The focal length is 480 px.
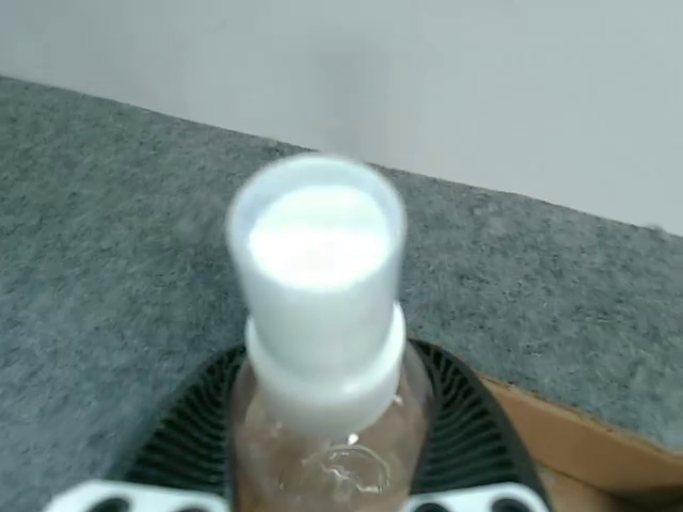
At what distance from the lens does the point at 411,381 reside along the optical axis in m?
0.102

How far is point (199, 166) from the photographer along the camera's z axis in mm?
306

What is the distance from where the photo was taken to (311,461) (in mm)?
96

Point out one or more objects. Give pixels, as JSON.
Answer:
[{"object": "capped bottle", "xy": [318, 321]}]

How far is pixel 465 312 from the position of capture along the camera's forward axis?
0.766 ft

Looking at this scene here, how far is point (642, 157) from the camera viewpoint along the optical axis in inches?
9.54

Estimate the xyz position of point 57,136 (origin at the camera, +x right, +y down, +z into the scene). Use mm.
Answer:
(-203, -82, 330)

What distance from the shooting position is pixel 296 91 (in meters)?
0.292

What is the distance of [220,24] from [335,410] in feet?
0.856

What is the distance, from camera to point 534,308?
23.4cm

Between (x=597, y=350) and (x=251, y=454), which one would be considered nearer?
(x=251, y=454)

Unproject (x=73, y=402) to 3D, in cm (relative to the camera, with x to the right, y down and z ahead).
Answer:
(-12.2, 6.4, 21.0)

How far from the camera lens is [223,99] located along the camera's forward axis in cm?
31.7

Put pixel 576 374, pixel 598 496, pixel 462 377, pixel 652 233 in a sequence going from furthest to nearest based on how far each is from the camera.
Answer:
pixel 652 233, pixel 576 374, pixel 598 496, pixel 462 377

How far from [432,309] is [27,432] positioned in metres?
0.185

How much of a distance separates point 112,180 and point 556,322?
267mm

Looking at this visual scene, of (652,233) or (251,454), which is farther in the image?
(652,233)

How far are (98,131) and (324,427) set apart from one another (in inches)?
12.40
